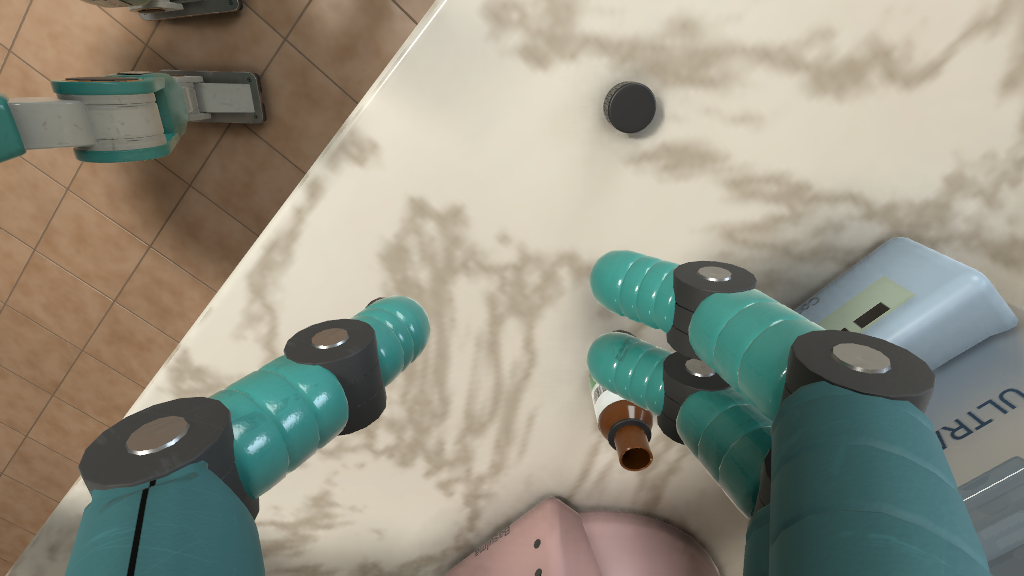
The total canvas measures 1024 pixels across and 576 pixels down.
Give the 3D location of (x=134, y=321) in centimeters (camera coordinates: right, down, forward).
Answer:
(-96.3, 8.5, 125.8)

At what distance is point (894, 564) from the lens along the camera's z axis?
4.2 cm

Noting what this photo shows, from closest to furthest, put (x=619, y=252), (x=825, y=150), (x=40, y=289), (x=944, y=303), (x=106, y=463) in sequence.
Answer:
(x=106, y=463) < (x=619, y=252) < (x=944, y=303) < (x=825, y=150) < (x=40, y=289)

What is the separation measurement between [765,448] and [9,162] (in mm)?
1563

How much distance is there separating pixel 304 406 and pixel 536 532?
27.4cm

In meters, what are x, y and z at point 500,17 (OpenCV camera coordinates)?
(-0.005, -0.121, 0.220)

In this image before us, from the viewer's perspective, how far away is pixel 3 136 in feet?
1.841

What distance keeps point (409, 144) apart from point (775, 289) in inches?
8.35

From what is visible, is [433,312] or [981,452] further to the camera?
[433,312]

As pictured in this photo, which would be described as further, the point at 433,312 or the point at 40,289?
the point at 40,289

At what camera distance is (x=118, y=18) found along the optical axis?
0.969 meters

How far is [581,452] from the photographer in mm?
326

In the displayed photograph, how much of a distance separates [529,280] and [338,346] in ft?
0.590

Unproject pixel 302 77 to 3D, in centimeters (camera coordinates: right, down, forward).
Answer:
(-42.9, -43.1, 100.9)

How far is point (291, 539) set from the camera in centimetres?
36.6

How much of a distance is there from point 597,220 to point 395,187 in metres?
0.106

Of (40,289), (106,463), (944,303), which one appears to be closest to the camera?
(106,463)

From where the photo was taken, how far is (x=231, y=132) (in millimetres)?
1057

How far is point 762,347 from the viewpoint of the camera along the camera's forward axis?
3.17 inches

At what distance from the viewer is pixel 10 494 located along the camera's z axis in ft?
5.006

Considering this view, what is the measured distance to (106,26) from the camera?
975 millimetres

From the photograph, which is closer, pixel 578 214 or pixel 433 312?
pixel 578 214

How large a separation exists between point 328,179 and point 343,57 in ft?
2.887
